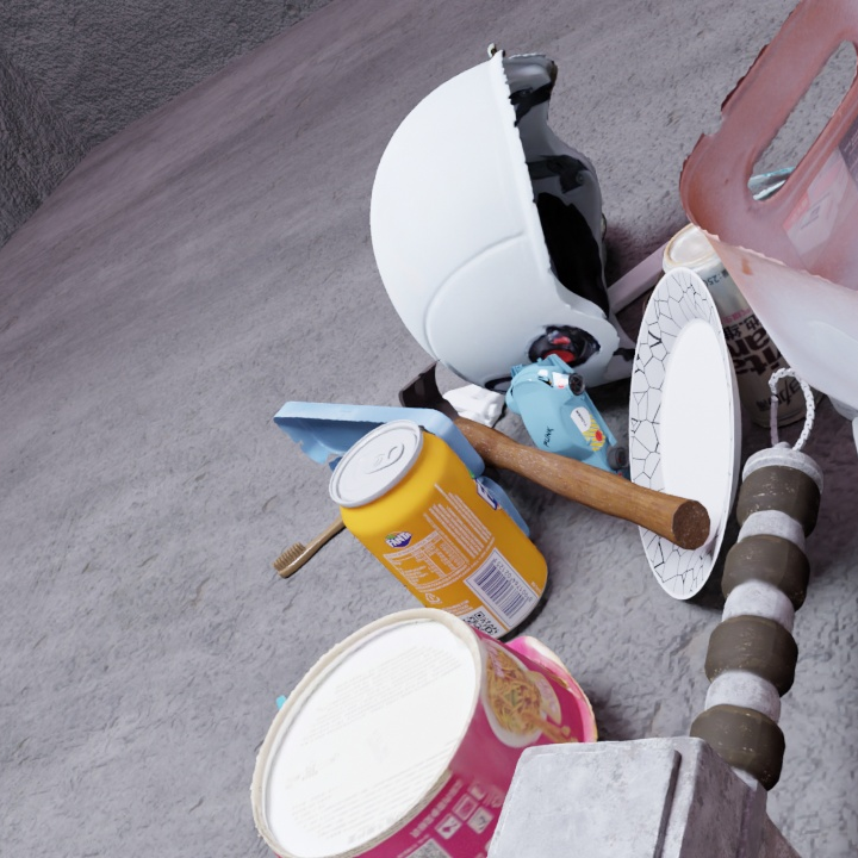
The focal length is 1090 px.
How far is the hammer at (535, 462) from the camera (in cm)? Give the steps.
Edge pixels: (405, 386), (707, 541)
Physical span parallel to the image plane ≈ 21.5 cm
Span in the image = √((707 − 405)² + (541 − 386)²) = 339 px
Depth = focal length × physical span ÷ span in the image = 1090 × 21.5 ÷ 339 = 69.1 cm
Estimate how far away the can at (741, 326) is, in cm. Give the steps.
Edge pixels: (676, 232), (786, 424)
Physical span parallel to the image plane ≈ 13.8 cm
Span in the image = √((786 − 676)² + (424 − 232)²) = 221 px
Depth = focal length × physical span ÷ span in the image = 1090 × 13.8 ÷ 221 = 68.1 cm
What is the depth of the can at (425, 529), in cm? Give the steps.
Edge pixels: (357, 441), (523, 623)
Physical span parallel to the image plane ≈ 15.5 cm
Span in the image = √((523 − 357)² + (623 − 441)²) = 246 px
Depth = focal length × physical span ÷ span in the image = 1090 × 15.5 ÷ 246 = 68.7 cm
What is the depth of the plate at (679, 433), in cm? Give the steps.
Edge pixels: (685, 268), (685, 599)
Physical span parallel to the image plane ≈ 19.2 cm
Span in the image = 599 − 268 = 331 px
Depth = focal length × physical span ÷ span in the image = 1090 × 19.2 ÷ 331 = 63.2 cm
